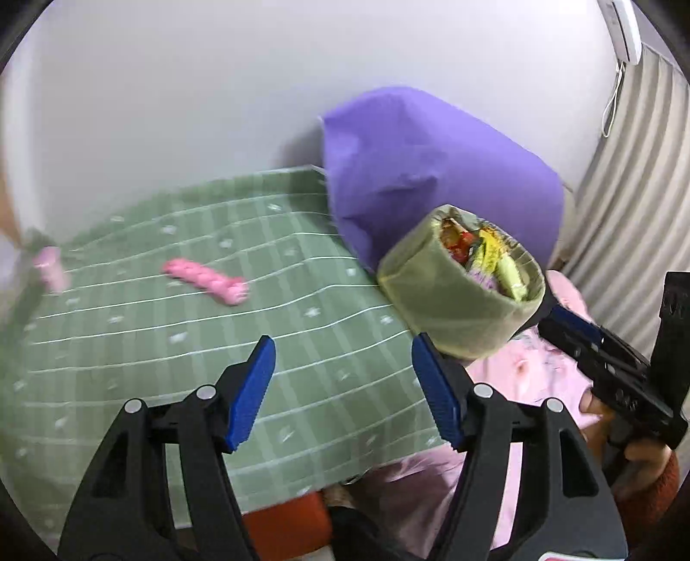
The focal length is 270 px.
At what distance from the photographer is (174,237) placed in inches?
14.89

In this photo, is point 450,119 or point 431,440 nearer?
point 431,440

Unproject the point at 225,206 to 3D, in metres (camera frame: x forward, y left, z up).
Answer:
(0.415, 0.198, 0.124)

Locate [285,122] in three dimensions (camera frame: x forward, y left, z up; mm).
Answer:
(386, 93, 261)

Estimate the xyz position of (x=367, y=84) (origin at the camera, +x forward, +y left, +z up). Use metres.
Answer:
(0.386, -0.049, 0.349)

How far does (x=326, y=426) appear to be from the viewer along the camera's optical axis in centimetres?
26.9

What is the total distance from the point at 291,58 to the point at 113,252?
0.441 metres

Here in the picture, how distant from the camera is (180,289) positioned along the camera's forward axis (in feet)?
1.142

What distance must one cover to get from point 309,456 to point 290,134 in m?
0.474

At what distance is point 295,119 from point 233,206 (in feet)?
0.599

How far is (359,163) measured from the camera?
40.2 centimetres

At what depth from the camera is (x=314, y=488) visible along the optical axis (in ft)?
0.737

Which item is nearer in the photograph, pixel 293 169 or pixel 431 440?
pixel 431 440

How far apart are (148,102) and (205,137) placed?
12.3cm

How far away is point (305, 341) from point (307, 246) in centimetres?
15.7

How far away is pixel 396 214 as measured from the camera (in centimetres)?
44.6

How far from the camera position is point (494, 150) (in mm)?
479

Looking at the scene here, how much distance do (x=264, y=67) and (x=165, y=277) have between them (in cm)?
36.5

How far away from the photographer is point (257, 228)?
41.1 cm

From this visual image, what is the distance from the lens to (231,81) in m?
0.297
